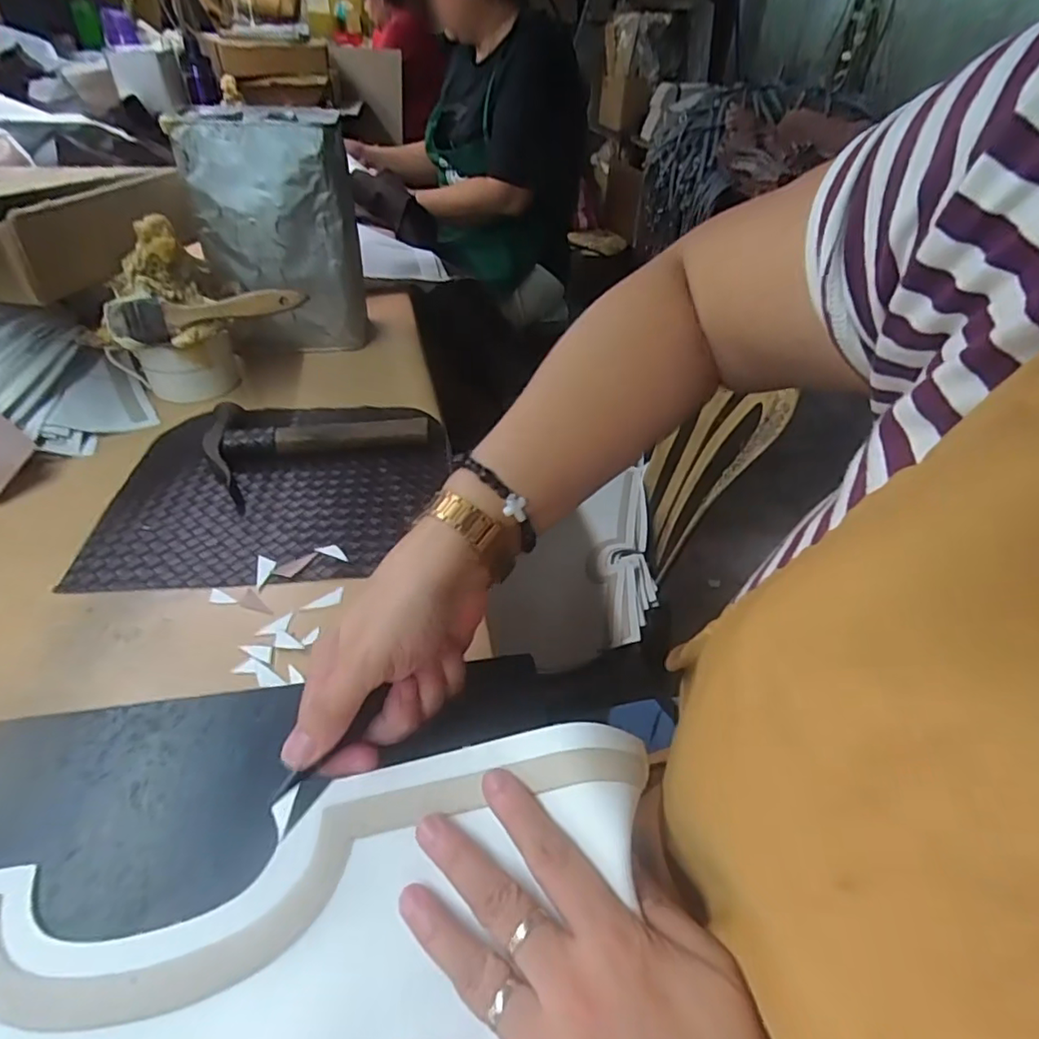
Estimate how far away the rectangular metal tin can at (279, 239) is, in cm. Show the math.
Edges: (255, 106), (296, 349)
True size across the line of sight ≈ 27.2 cm
Size in the image = √((296 − 255)² + (349 − 106)²) = 246 px
Focal length ≈ 590 px
Depth = focal length × true size ÷ size in the image = 590 × 27.2 ÷ 246 = 65.2 cm
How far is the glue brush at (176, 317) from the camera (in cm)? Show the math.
Edges: (104, 314), (304, 302)
True size across the line of sight ≈ 18.5 cm
Size in the image = √((304 − 104)² + (314 − 302)²) = 200 px
Depth = focal length × true size ÷ size in the image = 590 × 18.5 ÷ 200 = 54.6 cm
